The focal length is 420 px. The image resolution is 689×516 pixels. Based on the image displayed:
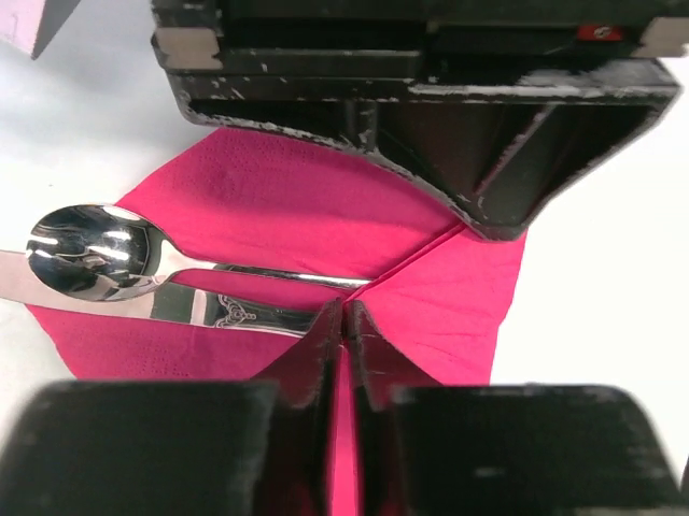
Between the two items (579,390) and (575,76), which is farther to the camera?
(575,76)

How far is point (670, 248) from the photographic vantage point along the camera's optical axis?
0.176 metres

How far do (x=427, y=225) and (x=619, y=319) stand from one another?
93mm

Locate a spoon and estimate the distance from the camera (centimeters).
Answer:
(86,249), 15.4 centimeters

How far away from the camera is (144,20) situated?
159mm

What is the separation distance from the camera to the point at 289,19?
7.2cm

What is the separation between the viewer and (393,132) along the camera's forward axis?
0.111 metres

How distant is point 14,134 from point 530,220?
195mm

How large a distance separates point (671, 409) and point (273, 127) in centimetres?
20.4

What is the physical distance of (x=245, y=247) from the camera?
0.549 ft

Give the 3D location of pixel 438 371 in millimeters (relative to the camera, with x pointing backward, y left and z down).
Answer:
(-173, -37, 46)

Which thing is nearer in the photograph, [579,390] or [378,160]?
[579,390]

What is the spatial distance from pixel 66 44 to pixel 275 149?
0.088 meters

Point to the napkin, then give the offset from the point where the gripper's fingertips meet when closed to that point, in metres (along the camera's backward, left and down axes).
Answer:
[269,204], offset (-0.016, 0.029, -0.040)

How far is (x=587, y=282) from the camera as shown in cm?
17.6

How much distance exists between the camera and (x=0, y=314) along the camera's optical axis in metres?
0.166

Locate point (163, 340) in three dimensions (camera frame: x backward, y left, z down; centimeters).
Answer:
(-16.9, 7.5, 3.2)

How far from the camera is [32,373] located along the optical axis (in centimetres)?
16.9

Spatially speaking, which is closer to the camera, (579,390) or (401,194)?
(579,390)

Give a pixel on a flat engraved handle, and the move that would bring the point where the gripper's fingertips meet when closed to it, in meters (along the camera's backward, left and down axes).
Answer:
(231,311), offset (-0.020, 0.045, 0.002)
